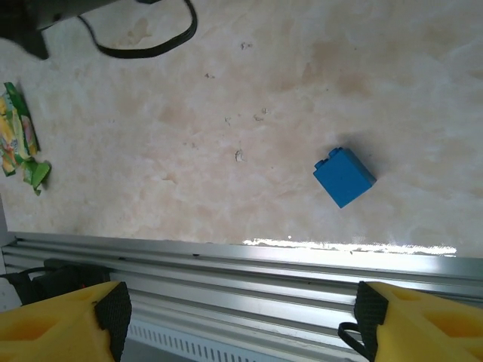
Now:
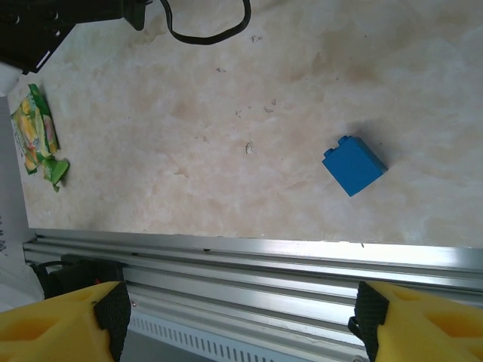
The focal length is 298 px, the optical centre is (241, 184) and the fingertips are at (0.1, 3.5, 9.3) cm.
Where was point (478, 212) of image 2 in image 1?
[461, 222]
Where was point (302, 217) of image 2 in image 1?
[292, 225]
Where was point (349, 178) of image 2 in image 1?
[339, 190]
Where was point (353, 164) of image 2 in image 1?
[344, 177]
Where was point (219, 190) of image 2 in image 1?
[208, 197]
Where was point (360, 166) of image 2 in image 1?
[350, 178]
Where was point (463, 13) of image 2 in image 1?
[449, 30]
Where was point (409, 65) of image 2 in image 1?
[398, 80]
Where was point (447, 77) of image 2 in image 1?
[434, 92]
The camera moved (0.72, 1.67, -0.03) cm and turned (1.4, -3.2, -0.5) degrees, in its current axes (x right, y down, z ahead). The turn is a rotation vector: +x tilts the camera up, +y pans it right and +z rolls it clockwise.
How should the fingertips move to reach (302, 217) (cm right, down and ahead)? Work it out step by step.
In image 1: (292, 225)
Lens distortion: small
Corrected for the turn = (292, 225) rotated by (-1.4, 3.2, 0.5) degrees = (309, 233)
Shift in y = 233 - 217 = 16 px
Pixels from centre = 233 - 184 = 49 px
Depth = (focal length · move down - pixels from centre · move ahead) / shift = (298 · 1.67 - 49 · (-0.03)) / 16 = (497.66 - (-1.47)) / 16 = 499.13 / 16 = 31.2 cm
Right of the camera = (x - centre x) · depth / focal length = (302 - 241) · 31.2 / 298 = 6.4 cm
Down from the camera = (y - centre y) · depth / focal length = (217 - 184) · 31.2 / 298 = 3.5 cm
From the fingertips = (right, down, depth) - fingertips = (6.4, 3.5, 31.2) - (0.1, 3.5, 9.3) = (6.3, 0.0, 21.9) cm
Between the fingers? no
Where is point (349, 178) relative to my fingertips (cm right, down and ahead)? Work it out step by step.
In image 1: (339, 190)
Lens distortion: small
Corrected for the turn = (339, 190) rotated by (-1.4, 3.2, 0.5) degrees = (358, 198)
Shift in y = 198 - 178 = 20 px
Pixels from centre = 198 - 184 = 14 px
Depth = (focal length · move down - pixels from centre · move ahead) / shift = (298 · 1.67 - 14 · (-0.03)) / 20 = (497.66 - (-0.42)) / 20 = 498.08 / 20 = 24.9 cm
Right of the camera = (x - centre x) · depth / focal length = (349 - 241) · 24.9 / 298 = 9.0 cm
Down from the camera = (y - centre y) · depth / focal length = (178 - 184) · 24.9 / 298 = -0.5 cm
From the fingertips = (right, down, depth) - fingertips = (9.0, -0.5, 24.9) - (0.1, 3.5, 9.3) = (8.9, -4.0, 15.6) cm
Between the fingers? no
